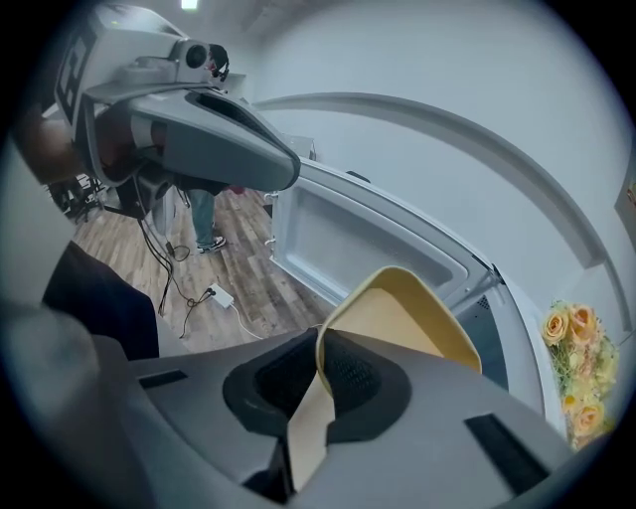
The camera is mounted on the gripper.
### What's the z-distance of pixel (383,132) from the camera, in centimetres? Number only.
96

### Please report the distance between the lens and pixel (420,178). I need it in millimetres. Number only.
897

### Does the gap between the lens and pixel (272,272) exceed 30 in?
yes

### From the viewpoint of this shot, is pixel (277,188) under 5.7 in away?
yes

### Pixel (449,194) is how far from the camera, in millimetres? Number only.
782

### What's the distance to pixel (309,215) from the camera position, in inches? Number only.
10

